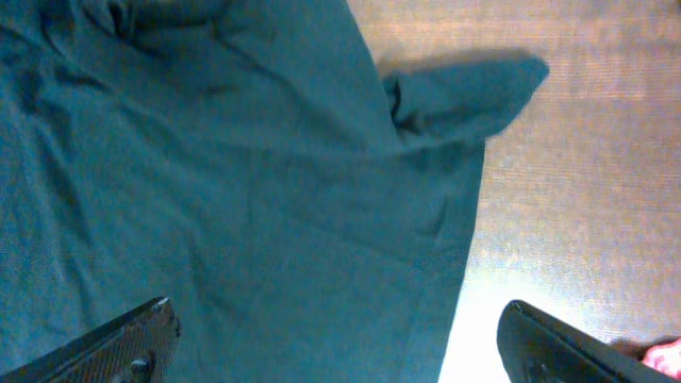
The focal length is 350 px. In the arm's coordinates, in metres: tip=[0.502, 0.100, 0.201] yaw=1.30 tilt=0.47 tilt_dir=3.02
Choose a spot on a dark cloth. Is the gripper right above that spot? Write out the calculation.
Dark cloth: at (239, 180)
Spot straight below the gripper: (356, 239)
Offset right in the image ≈ -0.104 m
Offset up in the image ≈ 0.051 m
Image right, in the arm's axes = (cos(yaw), sin(yaw)) = (cos(1.30), sin(1.30)) = (0.267, 0.964)
Image up, in the arm's axes = (-sin(yaw), cos(yaw)) = (-0.964, 0.267)
Move = offset right × image right + offset up × image up = -0.104 × (0.267, 0.964) + 0.051 × (-0.964, 0.267) = (-0.077, -0.087) m
New position = tip + move = (0.502, 0.100) + (-0.077, -0.087) = (0.425, 0.013) m
Distance to move = √((-0.077)² + (-0.087)²) = 0.116 m
Lined up (within 0.02 m)? 0.116 ≥ 0.02, so no
